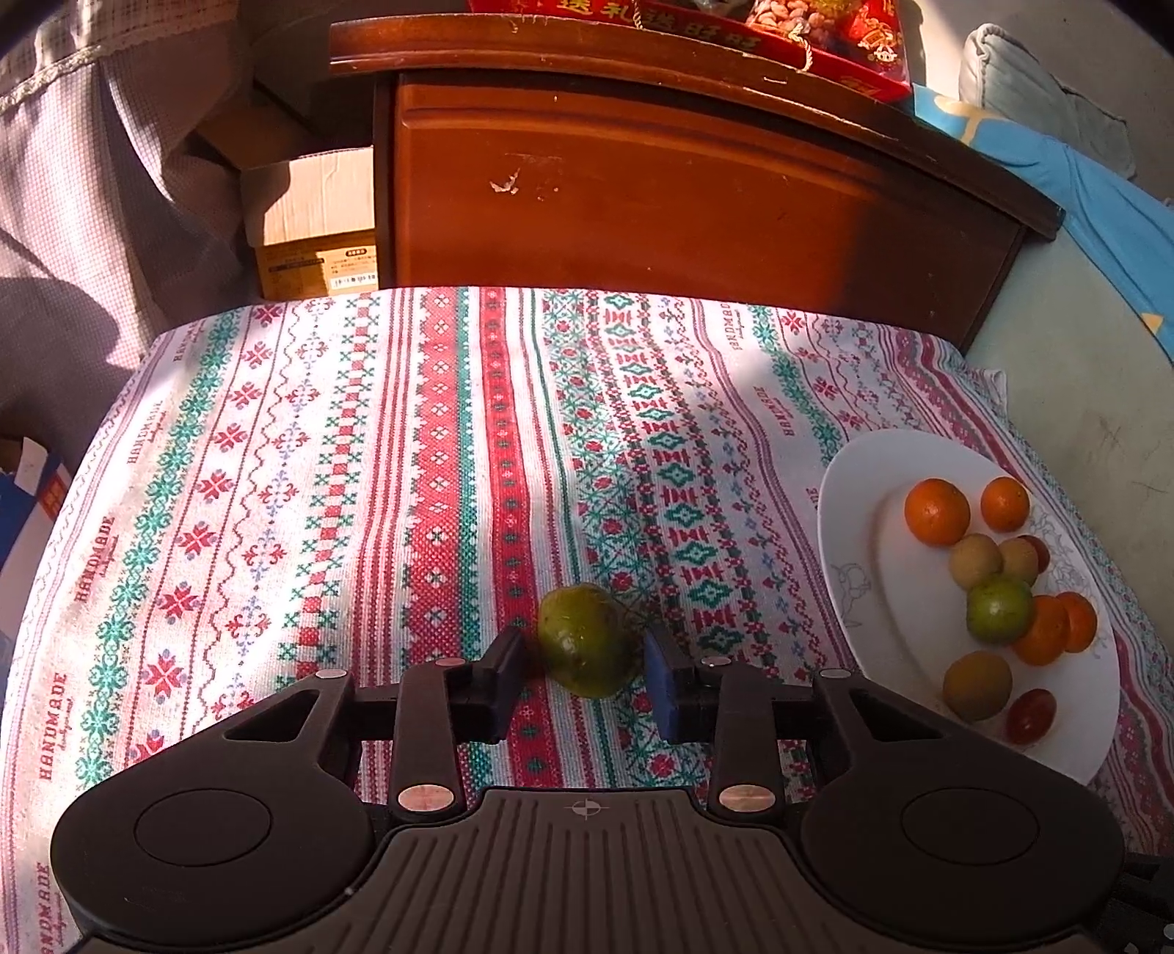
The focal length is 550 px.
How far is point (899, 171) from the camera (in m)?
0.253
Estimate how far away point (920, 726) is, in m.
0.070
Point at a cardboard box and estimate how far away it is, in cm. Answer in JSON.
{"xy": [312, 207], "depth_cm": 34.4}
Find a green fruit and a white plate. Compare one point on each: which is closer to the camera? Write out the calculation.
Green fruit: at (585, 641), depth ~ 15.2 cm
White plate: at (899, 601), depth ~ 19.8 cm
Compare the depths: 15.2 < 19.8
Closer to the camera: green fruit
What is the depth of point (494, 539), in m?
0.193
